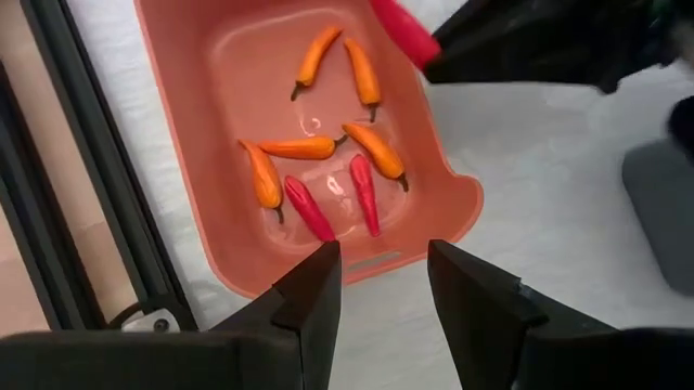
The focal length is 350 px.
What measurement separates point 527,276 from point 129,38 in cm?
34.4

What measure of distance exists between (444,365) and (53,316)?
265mm

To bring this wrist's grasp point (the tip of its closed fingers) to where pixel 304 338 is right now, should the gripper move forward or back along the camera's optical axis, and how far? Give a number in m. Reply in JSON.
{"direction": "back", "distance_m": 0.049}

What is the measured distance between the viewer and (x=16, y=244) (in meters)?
0.226

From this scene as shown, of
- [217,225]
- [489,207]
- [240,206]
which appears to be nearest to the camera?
[217,225]

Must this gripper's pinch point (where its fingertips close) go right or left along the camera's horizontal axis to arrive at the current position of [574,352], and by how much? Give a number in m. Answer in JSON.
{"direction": "right", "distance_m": 0.019}

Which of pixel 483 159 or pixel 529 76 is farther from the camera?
pixel 483 159

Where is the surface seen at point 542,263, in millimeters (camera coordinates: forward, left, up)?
(267, -148, -50)

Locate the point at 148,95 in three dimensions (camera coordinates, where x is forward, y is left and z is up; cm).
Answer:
(25.1, 14.5, 7.4)

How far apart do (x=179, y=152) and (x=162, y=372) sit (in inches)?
6.14

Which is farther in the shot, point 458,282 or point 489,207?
point 489,207

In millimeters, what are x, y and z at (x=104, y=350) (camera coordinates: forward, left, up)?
(35, 25, -15)

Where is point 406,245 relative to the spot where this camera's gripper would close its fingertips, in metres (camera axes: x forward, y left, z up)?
(0.099, -0.023, -0.008)

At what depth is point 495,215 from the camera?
0.267 metres

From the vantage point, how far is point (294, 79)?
258mm

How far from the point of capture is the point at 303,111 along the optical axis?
0.257 metres

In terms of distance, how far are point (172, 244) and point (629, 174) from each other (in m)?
0.341

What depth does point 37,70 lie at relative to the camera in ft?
0.809

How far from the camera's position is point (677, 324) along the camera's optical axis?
273 mm

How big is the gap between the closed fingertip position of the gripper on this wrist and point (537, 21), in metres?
0.117

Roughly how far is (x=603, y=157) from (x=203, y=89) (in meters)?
0.305

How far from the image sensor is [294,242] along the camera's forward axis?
24.9 cm

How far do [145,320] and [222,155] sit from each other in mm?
119

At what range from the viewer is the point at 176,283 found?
241 millimetres

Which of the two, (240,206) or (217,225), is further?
(240,206)

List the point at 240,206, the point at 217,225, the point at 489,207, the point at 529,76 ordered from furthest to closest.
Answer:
1. the point at 489,207
2. the point at 240,206
3. the point at 217,225
4. the point at 529,76

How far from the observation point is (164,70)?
0.180m
